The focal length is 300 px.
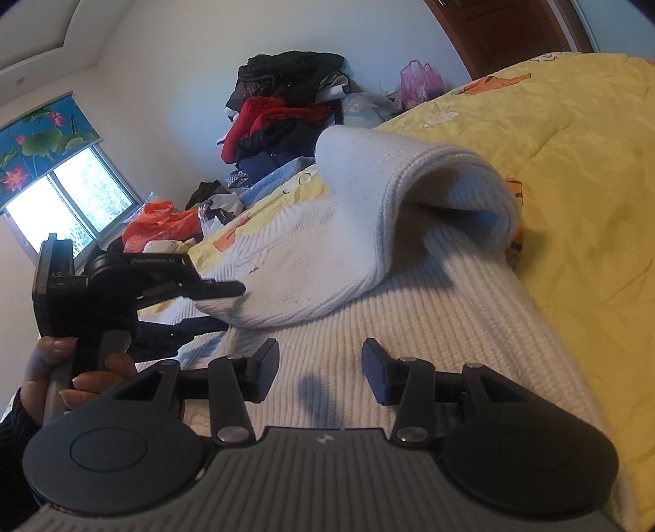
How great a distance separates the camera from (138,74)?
196.9 centimetres

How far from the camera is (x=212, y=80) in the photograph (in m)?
1.979

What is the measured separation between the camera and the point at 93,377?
0.475 ft

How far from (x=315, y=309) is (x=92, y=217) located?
8.384 feet

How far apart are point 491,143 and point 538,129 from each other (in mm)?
53

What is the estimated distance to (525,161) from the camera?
0.192 metres

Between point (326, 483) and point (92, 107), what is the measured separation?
3.302 metres

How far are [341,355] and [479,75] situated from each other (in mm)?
2195

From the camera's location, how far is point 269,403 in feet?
0.547

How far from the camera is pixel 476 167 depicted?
113 millimetres

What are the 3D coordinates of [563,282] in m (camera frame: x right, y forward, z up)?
(0.113, 0.111, -0.004)

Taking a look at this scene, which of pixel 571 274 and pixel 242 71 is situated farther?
pixel 242 71

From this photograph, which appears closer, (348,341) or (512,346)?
(512,346)

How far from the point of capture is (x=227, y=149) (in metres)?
1.741

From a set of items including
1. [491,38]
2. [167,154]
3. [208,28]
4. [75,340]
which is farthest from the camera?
[167,154]

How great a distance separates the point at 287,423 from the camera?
0.491 ft

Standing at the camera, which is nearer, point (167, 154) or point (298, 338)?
point (298, 338)

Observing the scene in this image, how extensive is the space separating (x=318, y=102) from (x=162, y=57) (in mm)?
1639

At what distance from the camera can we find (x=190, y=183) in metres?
2.669

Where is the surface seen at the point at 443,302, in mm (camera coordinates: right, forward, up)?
(63, 152, -15)

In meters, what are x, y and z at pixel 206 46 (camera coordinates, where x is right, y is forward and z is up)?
(-0.931, 1.781, 1.808)

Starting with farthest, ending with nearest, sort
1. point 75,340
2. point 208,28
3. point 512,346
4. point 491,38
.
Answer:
point 208,28, point 491,38, point 75,340, point 512,346

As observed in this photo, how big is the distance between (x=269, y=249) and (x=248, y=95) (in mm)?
1629
